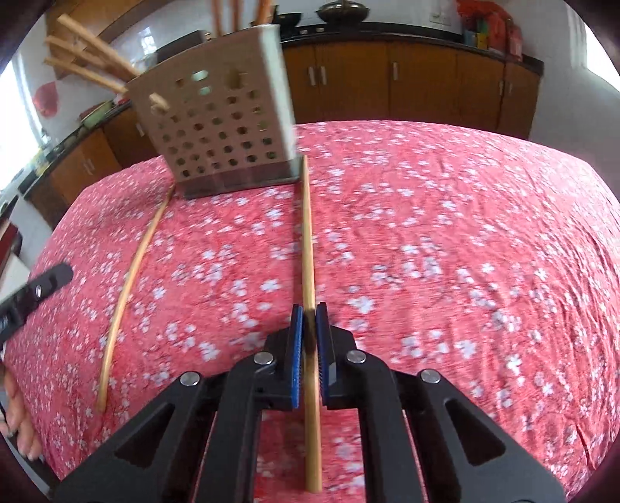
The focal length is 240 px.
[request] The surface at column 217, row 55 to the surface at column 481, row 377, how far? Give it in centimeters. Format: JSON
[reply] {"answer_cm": 25.8}
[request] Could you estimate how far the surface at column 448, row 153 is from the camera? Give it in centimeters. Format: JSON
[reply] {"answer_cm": 22.3}
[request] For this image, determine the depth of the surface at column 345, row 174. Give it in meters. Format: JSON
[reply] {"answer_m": 0.212}
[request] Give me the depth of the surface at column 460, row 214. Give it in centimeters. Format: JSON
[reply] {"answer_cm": 16.3}
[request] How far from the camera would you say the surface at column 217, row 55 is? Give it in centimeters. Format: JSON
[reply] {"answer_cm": 11.5}
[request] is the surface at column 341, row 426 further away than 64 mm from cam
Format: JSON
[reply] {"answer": true}
